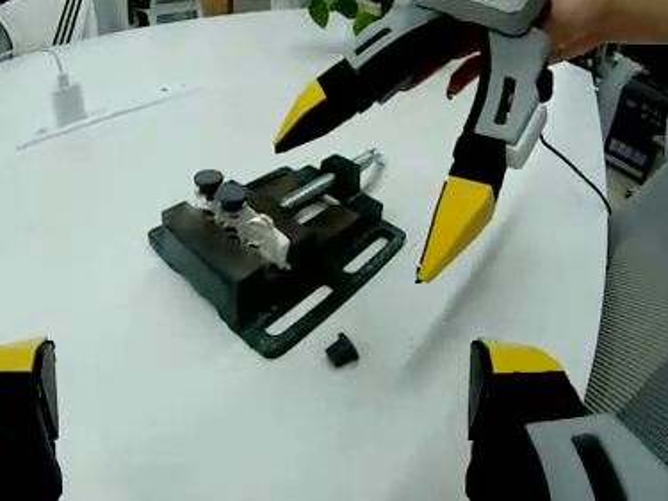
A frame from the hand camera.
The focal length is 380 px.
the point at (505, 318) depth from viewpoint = 254 mm
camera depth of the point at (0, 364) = 67 mm
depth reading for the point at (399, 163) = 401 mm
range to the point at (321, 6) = 647 mm
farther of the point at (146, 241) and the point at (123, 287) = The point at (146, 241)
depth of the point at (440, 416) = 195 mm
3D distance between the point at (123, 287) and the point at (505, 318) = 265 mm
